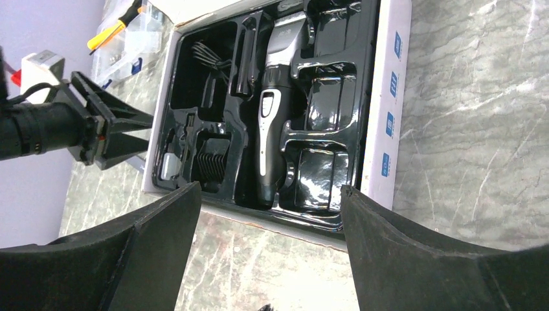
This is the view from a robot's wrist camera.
Operator: What is the distance between the surface at column 130, row 286 and the surface at column 343, row 83, measured point to point?
Robot: About 18.5 centimeters.
Operator: How much extra distance from the camera does the surface at column 74, row 210 have compared with the surface at column 343, row 83?
Robot: About 41.3 centimeters.
Operator: the depth at the surface at column 335, row 225?
Robot: About 18.8 centimeters.
Operator: Assess if the surface at column 2, row 163 is at a larger distance from the camera than the surface at column 130, row 286.
Robot: Yes.
